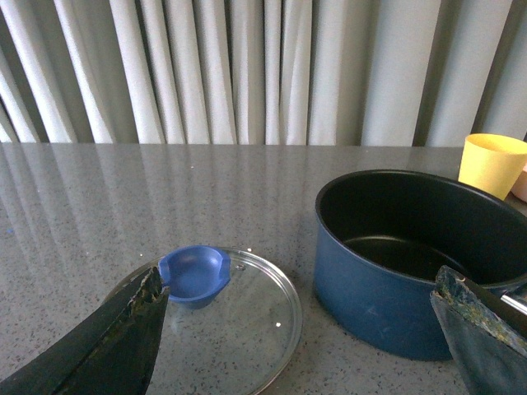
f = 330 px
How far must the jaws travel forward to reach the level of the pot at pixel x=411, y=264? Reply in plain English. Around 18.4 cm forward.
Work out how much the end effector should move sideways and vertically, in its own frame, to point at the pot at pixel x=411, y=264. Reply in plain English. Shift 14.5 cm to the right and 15.7 cm down.
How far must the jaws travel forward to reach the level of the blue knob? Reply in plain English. Around 12.3 cm forward.
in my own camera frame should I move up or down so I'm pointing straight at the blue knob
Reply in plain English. Head down to aim at the blue knob.
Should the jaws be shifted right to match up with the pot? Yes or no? yes
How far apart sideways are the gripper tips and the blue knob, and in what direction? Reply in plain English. Estimate: 6.4 cm to the left.
